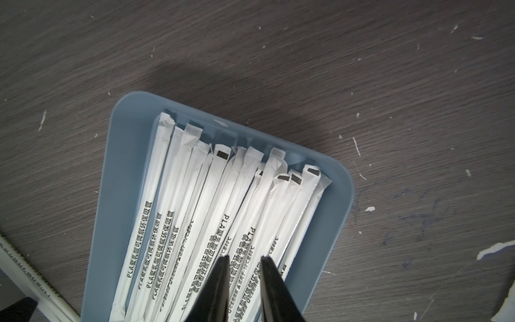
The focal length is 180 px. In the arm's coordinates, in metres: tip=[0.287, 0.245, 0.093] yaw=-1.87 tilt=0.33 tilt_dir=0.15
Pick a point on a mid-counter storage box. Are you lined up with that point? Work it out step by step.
Mid-counter storage box: at (136, 111)
Going straight down, the gripper lands at: (263, 208)
Gap right in the image ≈ -0.099 m
Gap up in the image ≈ 0.078 m
Image right, in the arm's axes = (cos(yaw), sin(yaw)) = (cos(-1.87), sin(-1.87)) = (-0.295, -0.956)
Image up, in the arm's axes = (-sin(yaw), cos(yaw)) = (0.956, -0.295)
Move = gap right × image right + gap up × image up = -0.099 × (-0.295, -0.956) + 0.078 × (0.956, -0.295) = (0.104, 0.072) m
Target = tip + move = (0.287, 0.245) + (0.104, 0.072) = (0.391, 0.317) m
Length of the move = √(0.104² + 0.072²) = 0.126 m
Lined up (within 0.02 m)? 0.126 ≥ 0.02, so no
